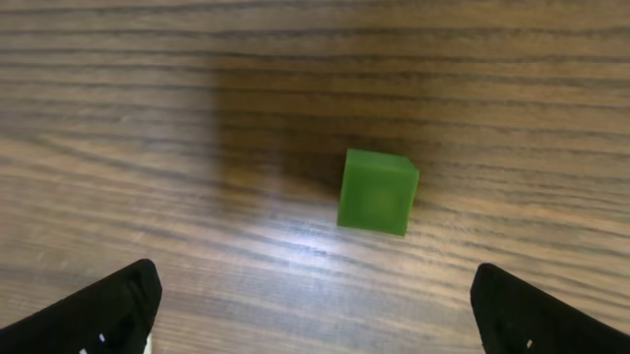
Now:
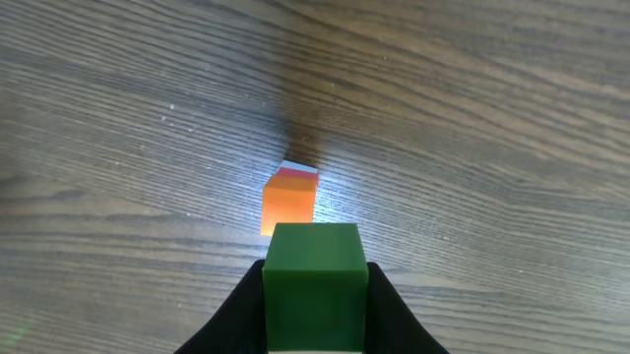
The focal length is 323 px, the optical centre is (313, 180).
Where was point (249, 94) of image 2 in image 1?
[44, 252]
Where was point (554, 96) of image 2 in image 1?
[457, 223]
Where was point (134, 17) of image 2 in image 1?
out of view
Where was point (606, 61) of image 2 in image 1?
[527, 168]
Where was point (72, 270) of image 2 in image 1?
out of view
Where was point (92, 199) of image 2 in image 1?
out of view
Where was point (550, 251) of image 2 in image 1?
out of view
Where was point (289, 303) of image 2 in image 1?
moved
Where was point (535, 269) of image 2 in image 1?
out of view
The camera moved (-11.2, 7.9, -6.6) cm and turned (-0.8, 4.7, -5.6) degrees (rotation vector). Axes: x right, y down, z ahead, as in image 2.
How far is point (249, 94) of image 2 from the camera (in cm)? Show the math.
Same point in image 1: (44, 252)
Lens distortion: small
Without the rotation = (44, 252) rotated by (0.8, -4.7, 5.6) degrees = (-10, 223)
Shift in x = -10 - 249 = -259 px
Pixels from centre = -10 - 313 = -323 px
Depth = (focal length * move right - pixels from centre * move ahead) / shift = (323 * (-11.2) - (-323) * (-6.6)) / (-259) = (-3617.6 - 2131.8) / (-259) = -5749.4 / (-259) = 22.2 cm
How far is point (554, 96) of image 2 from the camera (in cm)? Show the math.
Same point in image 1: (457, 223)
Lens distortion: small
Without the rotation = (457, 223) rotated by (0.8, -4.7, 5.6) degrees = (422, 229)
Shift in y = 229 - 96 = 133 px
Pixels from centre = 229 - 180 = 49 px
Depth = (focal length * move down - pixels from centre * move ahead) / shift = (323 * 7.9 - 49 * (-6.6)) / 133 = (2551.7 - (-323.4)) / 133 = 2875.1 / 133 = 21.6 cm
